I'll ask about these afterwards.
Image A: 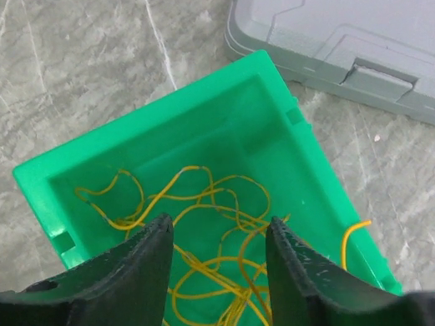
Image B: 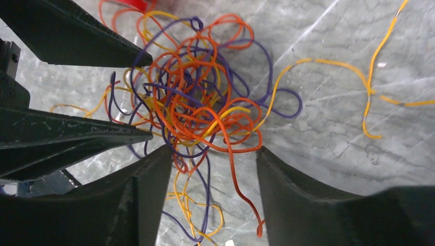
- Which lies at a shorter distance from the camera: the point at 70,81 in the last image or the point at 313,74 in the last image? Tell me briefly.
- The point at 313,74 in the last image is in front.
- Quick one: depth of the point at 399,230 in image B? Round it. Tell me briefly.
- Roughly 3cm.
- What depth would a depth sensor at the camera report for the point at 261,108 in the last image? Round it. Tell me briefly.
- Estimated at 17cm.
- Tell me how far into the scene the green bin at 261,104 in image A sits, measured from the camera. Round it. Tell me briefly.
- 18cm from the camera.
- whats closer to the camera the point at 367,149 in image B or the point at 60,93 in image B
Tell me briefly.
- The closer one is the point at 367,149 in image B.
